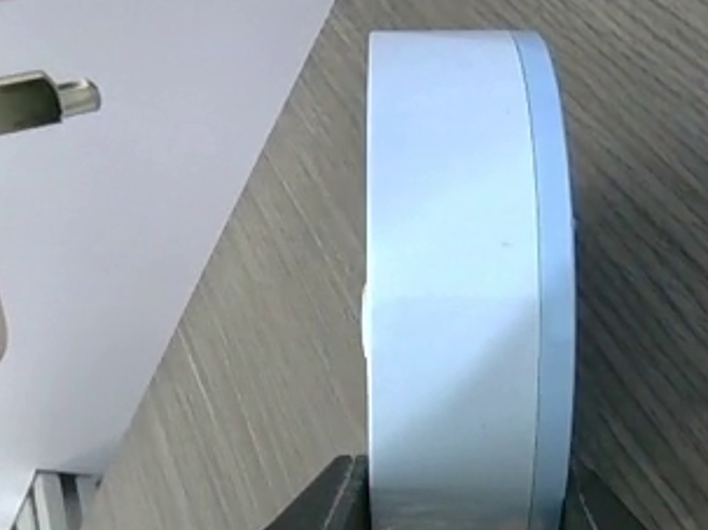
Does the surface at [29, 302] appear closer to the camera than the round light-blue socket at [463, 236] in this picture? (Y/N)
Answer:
N.
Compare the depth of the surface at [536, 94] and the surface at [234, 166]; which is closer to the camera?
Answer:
The surface at [536, 94].
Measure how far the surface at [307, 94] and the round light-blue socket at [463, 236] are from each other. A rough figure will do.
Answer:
About 8 inches.
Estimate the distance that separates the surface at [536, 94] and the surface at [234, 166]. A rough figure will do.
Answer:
About 11 inches.
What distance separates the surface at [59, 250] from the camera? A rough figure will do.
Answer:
About 16 inches.
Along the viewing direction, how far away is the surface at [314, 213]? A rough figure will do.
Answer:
About 12 inches.
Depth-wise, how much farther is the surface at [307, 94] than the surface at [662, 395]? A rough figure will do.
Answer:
About 6 inches.
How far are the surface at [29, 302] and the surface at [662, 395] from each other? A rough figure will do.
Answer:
About 12 inches.
